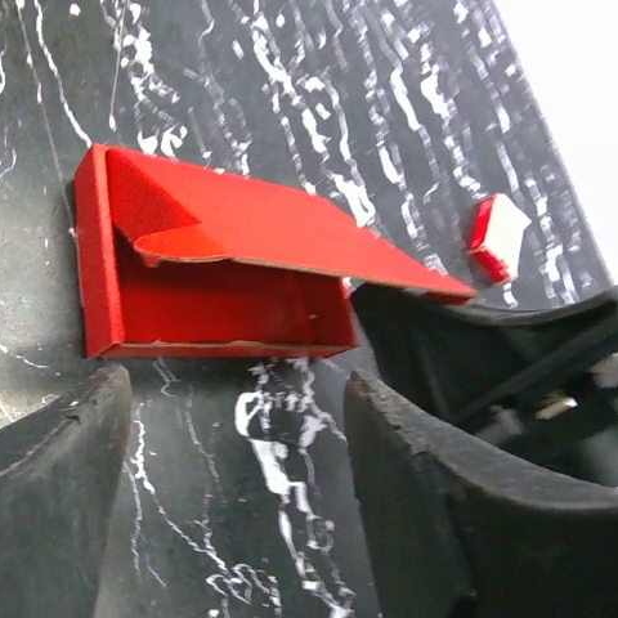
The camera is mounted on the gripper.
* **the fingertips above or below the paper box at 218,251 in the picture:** below
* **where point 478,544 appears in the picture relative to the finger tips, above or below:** below
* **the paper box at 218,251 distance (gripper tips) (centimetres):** 4.1
